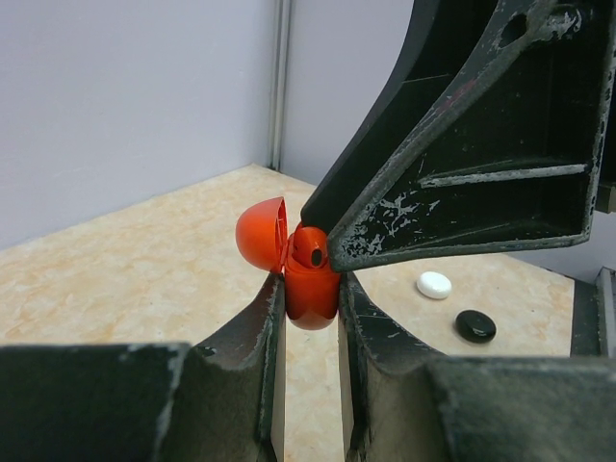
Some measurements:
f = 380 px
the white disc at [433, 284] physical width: 4.7 centimetres.
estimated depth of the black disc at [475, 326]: 46.6 centimetres.
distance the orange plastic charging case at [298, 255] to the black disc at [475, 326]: 41.3 centimetres.
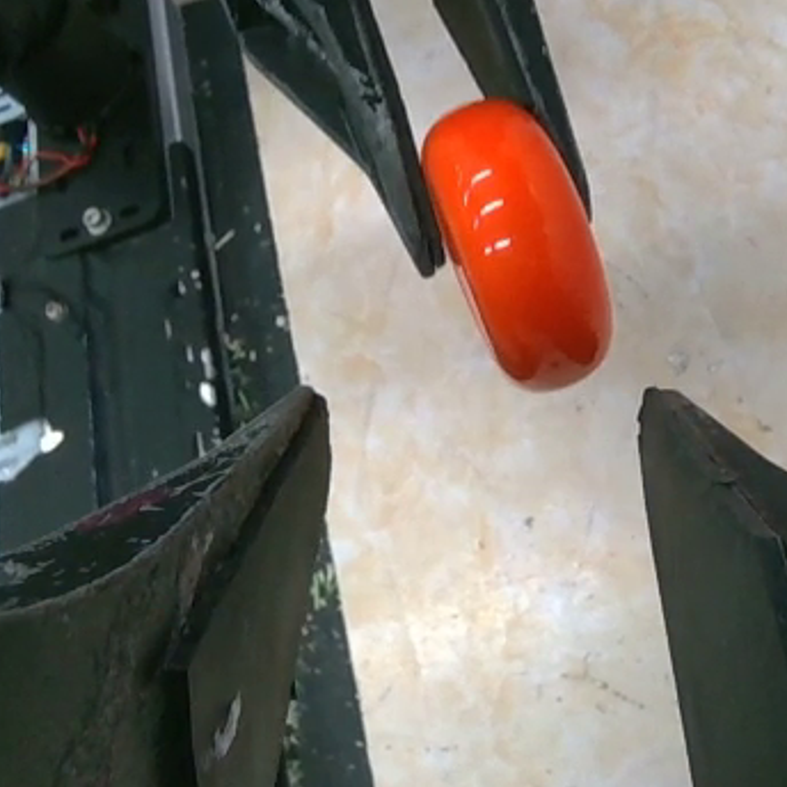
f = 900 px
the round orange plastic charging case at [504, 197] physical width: 2.2 centimetres.
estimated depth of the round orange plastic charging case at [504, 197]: 13.2 centimetres.
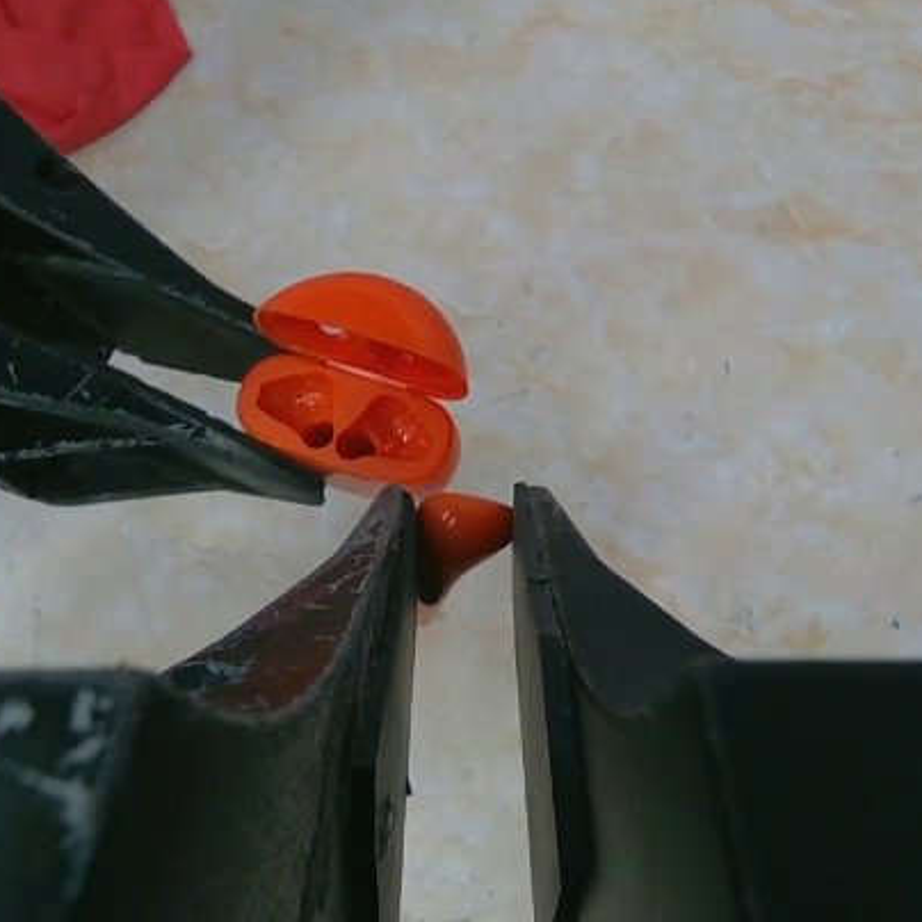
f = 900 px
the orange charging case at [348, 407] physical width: 4.6 centimetres.
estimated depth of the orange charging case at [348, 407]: 18.5 centimetres.
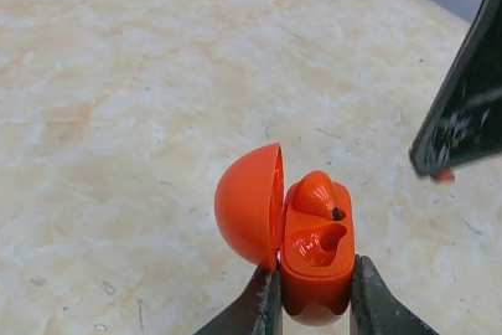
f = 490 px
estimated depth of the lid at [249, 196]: 12.4 centimetres.
